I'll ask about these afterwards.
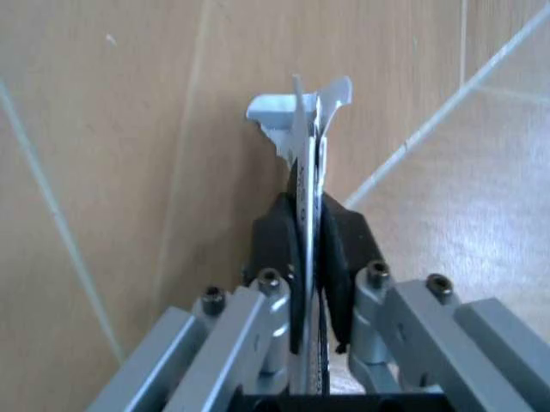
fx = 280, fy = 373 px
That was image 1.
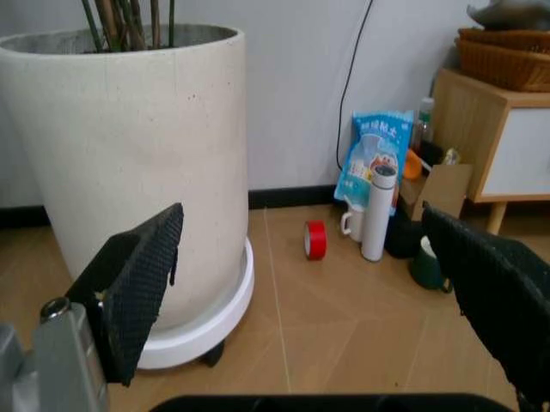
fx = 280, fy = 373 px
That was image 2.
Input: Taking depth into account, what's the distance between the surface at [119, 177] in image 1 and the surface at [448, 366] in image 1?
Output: 14.8 cm
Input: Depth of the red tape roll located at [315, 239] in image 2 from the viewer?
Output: 81.7 cm
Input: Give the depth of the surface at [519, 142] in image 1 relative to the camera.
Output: 15.7 cm
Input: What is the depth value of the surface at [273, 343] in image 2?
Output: 66.4 cm
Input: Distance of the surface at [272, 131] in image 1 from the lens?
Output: 15.4 cm
